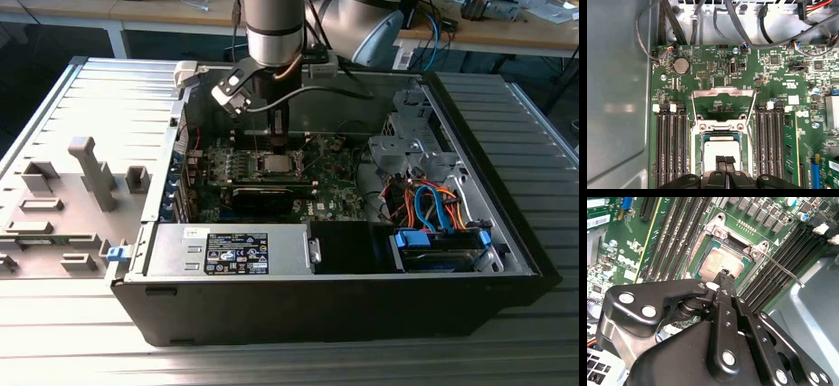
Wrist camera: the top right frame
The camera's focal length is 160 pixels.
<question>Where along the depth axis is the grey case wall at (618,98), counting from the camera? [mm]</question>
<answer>137mm</answer>
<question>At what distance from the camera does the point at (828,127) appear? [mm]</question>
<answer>195mm</answer>
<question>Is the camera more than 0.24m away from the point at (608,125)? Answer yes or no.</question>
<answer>no</answer>
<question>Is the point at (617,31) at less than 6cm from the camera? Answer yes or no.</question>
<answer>no</answer>
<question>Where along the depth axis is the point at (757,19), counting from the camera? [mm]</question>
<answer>224mm</answer>
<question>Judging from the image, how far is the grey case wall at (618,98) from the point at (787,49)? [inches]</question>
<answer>8.1in</answer>
